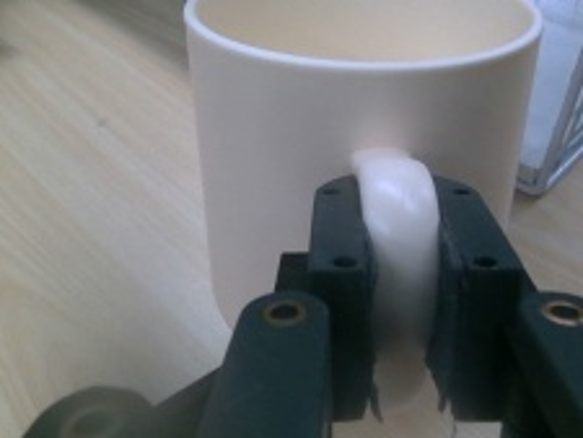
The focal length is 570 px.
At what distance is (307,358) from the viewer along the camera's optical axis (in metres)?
0.062

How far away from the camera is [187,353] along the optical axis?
0.663 ft

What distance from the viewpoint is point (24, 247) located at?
0.240 metres

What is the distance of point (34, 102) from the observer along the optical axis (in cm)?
30.7

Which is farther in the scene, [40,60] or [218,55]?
[40,60]

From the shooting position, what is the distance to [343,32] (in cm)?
19.9

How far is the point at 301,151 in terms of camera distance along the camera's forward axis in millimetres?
113

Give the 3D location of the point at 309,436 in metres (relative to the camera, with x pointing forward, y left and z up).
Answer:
(0.052, -0.002, -0.020)

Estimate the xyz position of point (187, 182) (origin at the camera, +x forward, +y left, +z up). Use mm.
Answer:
(259, 46, 17)

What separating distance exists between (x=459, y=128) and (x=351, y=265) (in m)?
0.046

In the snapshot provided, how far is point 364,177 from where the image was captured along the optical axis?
94 millimetres

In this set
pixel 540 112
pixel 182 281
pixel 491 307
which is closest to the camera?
pixel 491 307

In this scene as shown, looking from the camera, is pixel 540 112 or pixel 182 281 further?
pixel 540 112

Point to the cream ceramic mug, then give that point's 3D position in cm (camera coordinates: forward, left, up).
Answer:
(361, 112), at (10.0, -1.3, 1.9)

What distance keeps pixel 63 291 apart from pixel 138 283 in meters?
0.028

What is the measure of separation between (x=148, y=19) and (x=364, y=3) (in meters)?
0.209

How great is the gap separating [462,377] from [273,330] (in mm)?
30

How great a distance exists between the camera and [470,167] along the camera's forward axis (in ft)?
0.398
